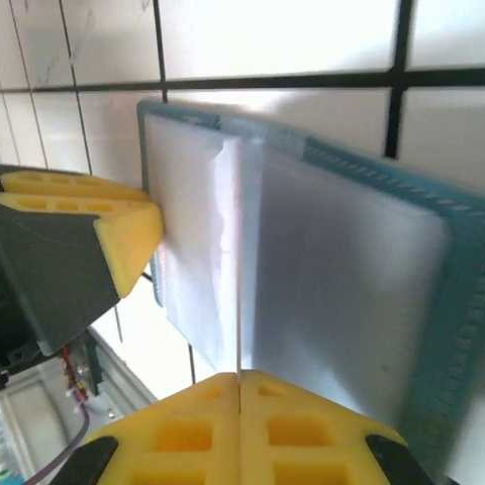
- move to the holder at 473,284 in tool frame: Right by 50 millimetres / up by 28 millimetres / forward by 4 millimetres
- the thin pale credit card at 237,293 offset from fingertips along pointing direction: 48 millimetres
